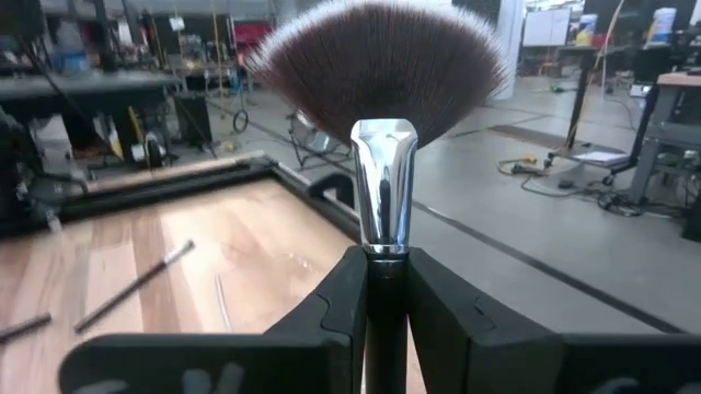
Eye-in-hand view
[request] Trimming the image from the top edge downward, which of the black-handled brush at (386, 67) or the silver ferrule at (383, 137) stays visible longer?
[reply] the silver ferrule
[request] Which of the silver ferrule at (383, 137) or the black-handled brush at (386, 67) leaves more empty space between itself and the top of the image?
[reply] the silver ferrule
